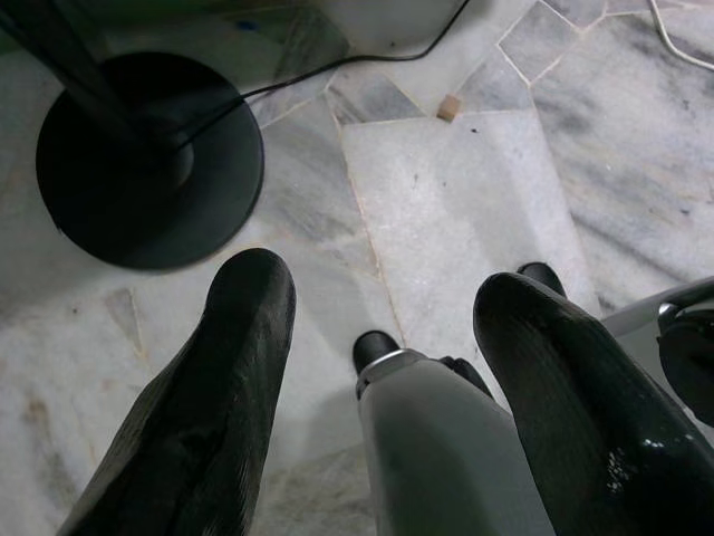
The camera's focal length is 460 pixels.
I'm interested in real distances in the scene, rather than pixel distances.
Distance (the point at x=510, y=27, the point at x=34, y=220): 28.9 inches
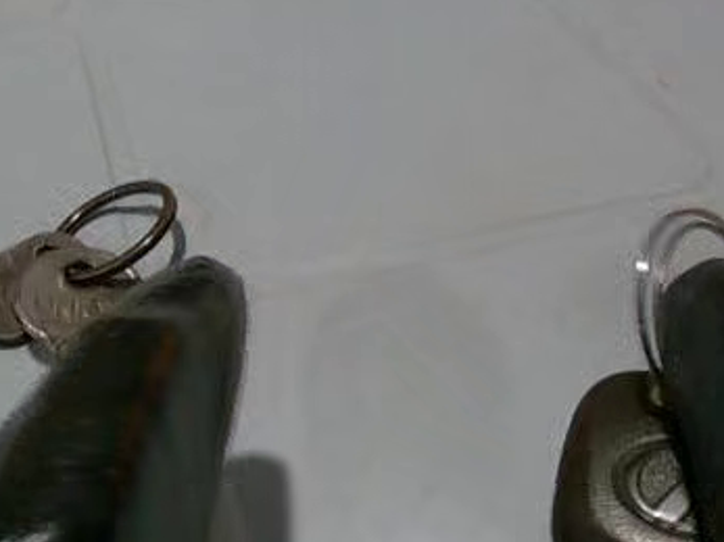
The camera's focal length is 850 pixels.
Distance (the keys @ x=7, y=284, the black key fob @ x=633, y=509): 4.3 inches
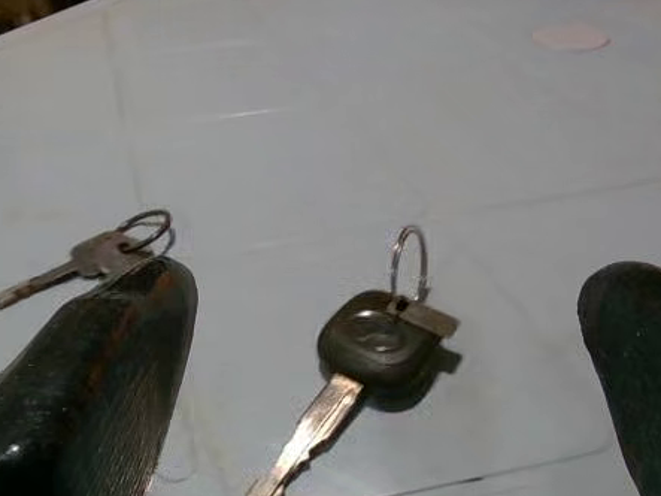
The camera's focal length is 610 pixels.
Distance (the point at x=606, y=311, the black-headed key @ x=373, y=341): 3.8 inches
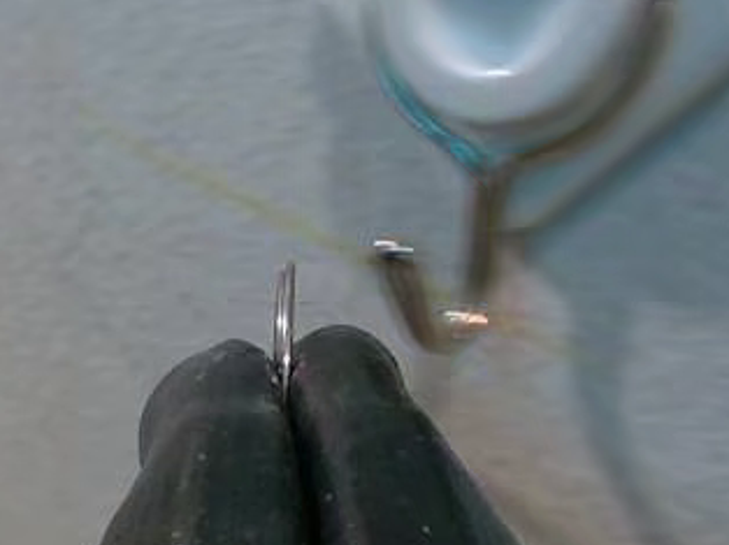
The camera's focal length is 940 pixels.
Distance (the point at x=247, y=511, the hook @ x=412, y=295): 2.2 inches
